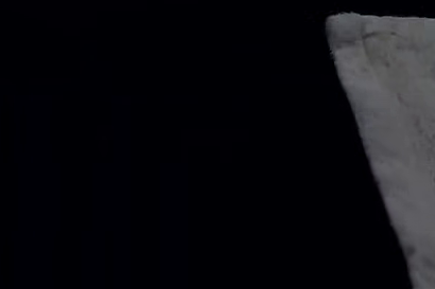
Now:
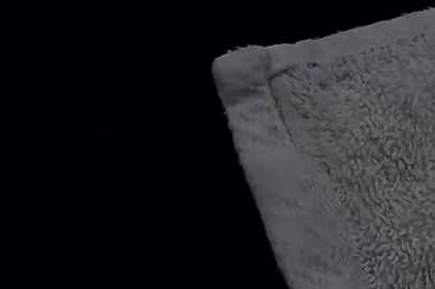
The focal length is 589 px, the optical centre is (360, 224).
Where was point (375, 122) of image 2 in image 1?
[425, 83]
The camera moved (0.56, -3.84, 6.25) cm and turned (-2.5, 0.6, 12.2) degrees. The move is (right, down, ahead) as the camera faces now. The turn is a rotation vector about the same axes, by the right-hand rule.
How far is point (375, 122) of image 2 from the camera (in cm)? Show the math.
Same point in image 1: (425, 83)
Lens distortion: too large to triangulate
Depth by eye ≈ 13.9 cm
